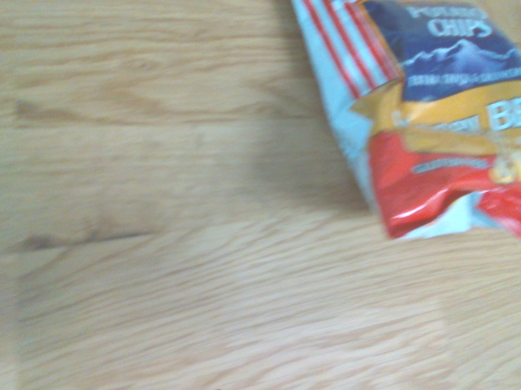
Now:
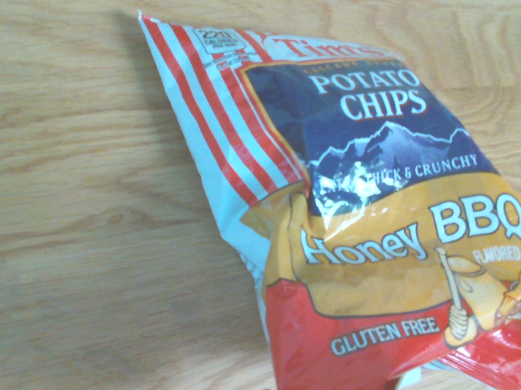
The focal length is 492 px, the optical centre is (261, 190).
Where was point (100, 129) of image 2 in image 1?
[253, 49]
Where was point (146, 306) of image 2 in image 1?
[278, 169]
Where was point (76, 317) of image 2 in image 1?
[237, 167]
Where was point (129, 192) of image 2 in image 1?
[270, 93]
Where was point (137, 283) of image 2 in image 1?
[273, 153]
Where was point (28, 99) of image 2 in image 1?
[210, 24]
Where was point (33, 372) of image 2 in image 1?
[211, 194]
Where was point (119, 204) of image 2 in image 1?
[263, 100]
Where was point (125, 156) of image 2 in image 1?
[268, 69]
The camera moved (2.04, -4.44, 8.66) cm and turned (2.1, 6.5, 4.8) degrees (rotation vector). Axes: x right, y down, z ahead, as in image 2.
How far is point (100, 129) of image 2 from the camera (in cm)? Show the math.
In image 1: (253, 49)
Lens distortion: small
With the camera's turn undone = (253, 49) rotated by (-2.1, -6.5, -4.8) degrees = (186, 71)
Parallax in x = 186 - 100 = 86 px
Pixels from centre = 186 - 261 = -75 px
Depth = (focal length * move right - pixels from centre * move ahead) / parallax = (492 * 2.04 - (-75) * 8.66) / 86 = (1003.68 - (-649.5)) / 86 = 1653.18 / 86 = 19.2 cm
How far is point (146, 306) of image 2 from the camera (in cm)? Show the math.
In image 1: (278, 169)
Lens distortion: small
With the camera's turn undone = (278, 169) rotated by (-2.1, -6.5, -4.8) degrees = (221, 188)
Parallax in y = 188 - 306 = -118 px
Pixels from centre = 188 - 190 = -2 px
Depth = (focal length * move down - pixels from centre * move ahead) / parallax = (492 * (-4.44) - (-2) * 8.66) / (-118) = (-2184.48 - (-17.32)) / (-118) = -2167.16 / (-118) = 18.4 cm
